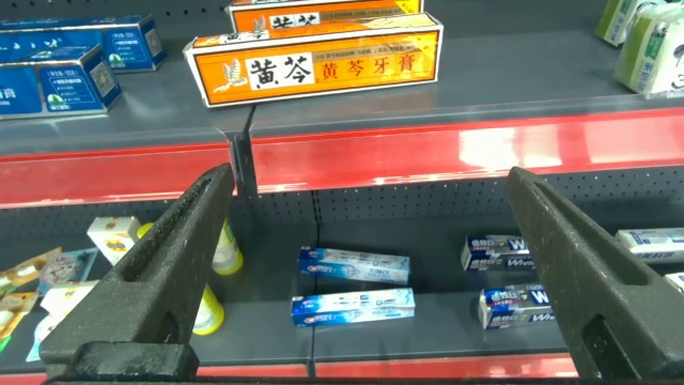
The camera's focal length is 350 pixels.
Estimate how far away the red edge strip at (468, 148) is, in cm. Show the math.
True span ≈ 4.1 cm
Edges: (467, 122), (471, 177)
Span in pixels = √((471 - 467)² + (177 - 122)²) = 55 px
Distance = focal length · true span / span in pixels = 350 · 4.1 / 55 = 26.1 cm
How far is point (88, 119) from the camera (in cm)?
31.6
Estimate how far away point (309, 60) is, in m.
0.279
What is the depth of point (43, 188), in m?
0.291
